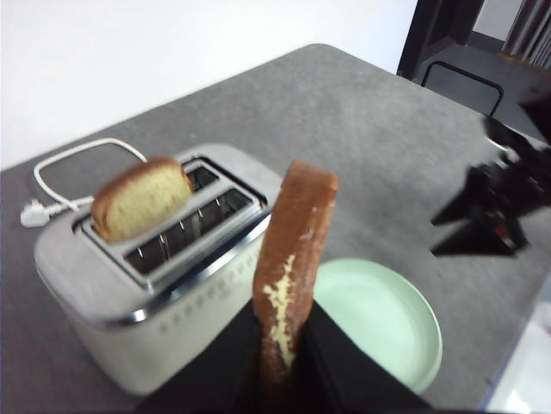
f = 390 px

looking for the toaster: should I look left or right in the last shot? left
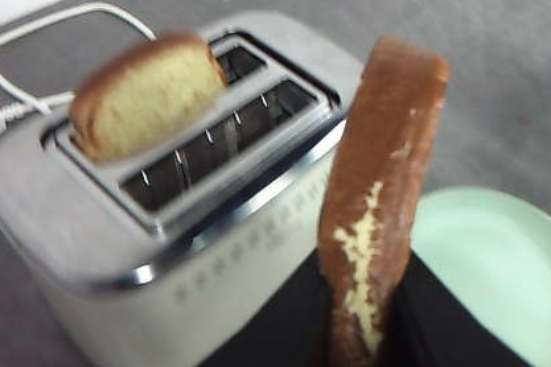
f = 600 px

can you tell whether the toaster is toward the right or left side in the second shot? left
